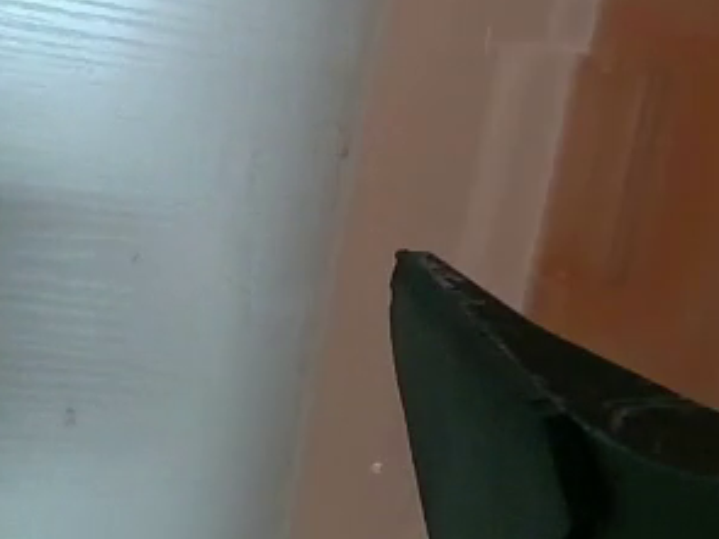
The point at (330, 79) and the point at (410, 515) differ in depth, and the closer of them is the point at (330, 79).
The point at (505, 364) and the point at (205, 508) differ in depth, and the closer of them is the point at (505, 364).
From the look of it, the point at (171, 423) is 30.3 cm from the camera.
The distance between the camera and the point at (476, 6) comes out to 32.0 cm.
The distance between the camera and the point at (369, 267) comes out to 32.6 cm.
